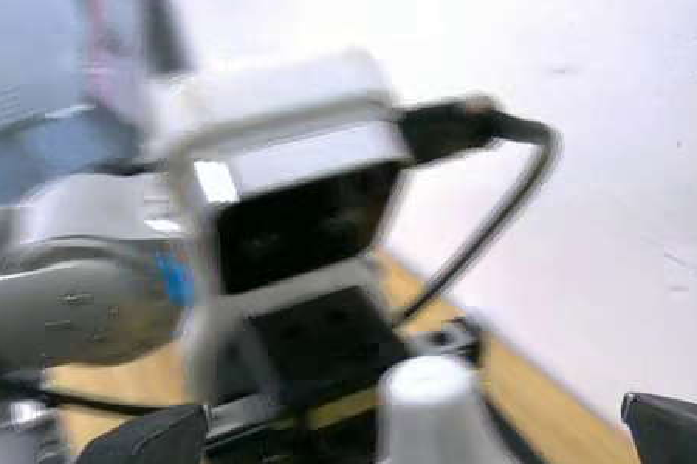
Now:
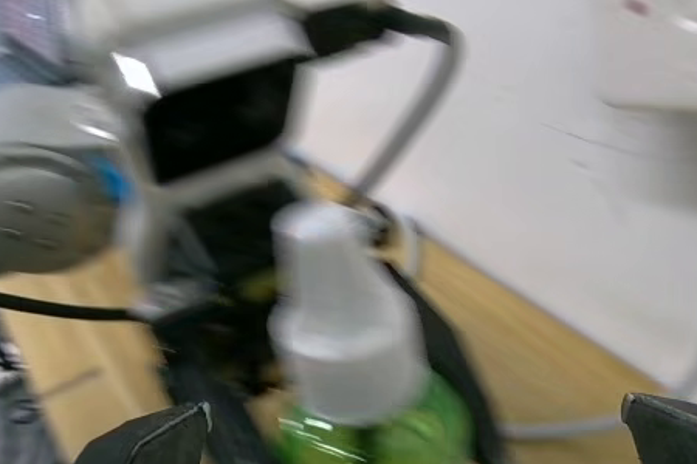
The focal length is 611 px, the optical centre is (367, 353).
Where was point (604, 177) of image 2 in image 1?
out of view
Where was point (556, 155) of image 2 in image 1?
[649, 275]
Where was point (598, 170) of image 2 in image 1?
out of view
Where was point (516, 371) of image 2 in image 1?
out of view
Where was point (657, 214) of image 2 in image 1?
out of view
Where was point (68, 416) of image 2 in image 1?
out of view
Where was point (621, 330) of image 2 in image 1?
out of view
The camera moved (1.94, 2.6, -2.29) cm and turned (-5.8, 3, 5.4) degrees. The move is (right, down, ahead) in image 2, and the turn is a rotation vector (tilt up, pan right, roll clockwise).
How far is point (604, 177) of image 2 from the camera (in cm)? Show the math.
Match in image 1: out of view, so can't triangulate
Estimated depth ≈ 33.3 cm
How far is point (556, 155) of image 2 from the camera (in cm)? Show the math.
Match in image 1: (649, 275)
Lens distortion: small
Without the rotation = (649, 275) rotated by (5.8, -3, -5.4) degrees = (605, 189)
Disparity in x = 605 - 556 = 49 px
Pixels from centre = 605 - 367 = 238 px
Depth = (focal length × move right - pixels from centre × move ahead) / disparity = (611 × 1.94 - 238 × (-2.29)) / 49 = (1185.34 - (-545.02)) / 49 = 1730.36 / 49 = 35.3 cm
